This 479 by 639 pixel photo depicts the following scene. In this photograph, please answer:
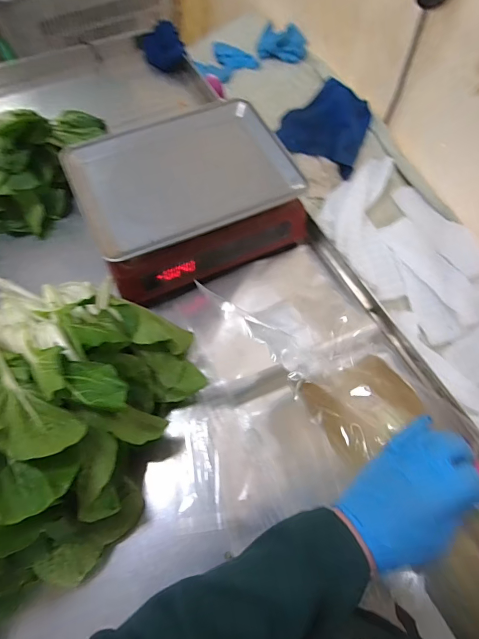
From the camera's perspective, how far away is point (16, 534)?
38.7cm

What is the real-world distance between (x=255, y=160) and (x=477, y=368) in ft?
1.59

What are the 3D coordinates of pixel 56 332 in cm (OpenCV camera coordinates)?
(-22.8, 1.6, 47.7)

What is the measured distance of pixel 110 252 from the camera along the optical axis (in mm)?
524

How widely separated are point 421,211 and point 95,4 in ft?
3.79

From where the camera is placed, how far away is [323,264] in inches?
26.47

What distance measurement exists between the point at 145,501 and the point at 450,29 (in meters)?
0.83

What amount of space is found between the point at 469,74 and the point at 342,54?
0.35 metres

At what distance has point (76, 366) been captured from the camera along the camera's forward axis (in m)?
0.44

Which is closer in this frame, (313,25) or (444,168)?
(444,168)

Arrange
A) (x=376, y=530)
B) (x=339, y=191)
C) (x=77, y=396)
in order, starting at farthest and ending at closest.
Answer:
(x=339, y=191) → (x=77, y=396) → (x=376, y=530)

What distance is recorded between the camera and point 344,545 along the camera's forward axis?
0.30 metres

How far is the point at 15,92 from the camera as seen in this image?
88.9 centimetres

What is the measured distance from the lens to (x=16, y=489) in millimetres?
355

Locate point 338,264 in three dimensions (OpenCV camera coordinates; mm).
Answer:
(169, -94, 654)

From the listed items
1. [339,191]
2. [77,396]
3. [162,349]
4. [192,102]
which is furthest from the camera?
[192,102]

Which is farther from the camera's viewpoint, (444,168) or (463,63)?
(444,168)

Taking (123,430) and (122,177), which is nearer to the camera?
(123,430)

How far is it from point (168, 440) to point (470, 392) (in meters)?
0.45

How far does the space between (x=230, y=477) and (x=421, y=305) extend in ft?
1.37

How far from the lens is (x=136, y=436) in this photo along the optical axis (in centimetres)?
44.9

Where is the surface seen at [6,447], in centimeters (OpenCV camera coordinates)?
(-21.7, 11.9, 35.7)

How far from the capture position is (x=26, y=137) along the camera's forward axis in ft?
2.06
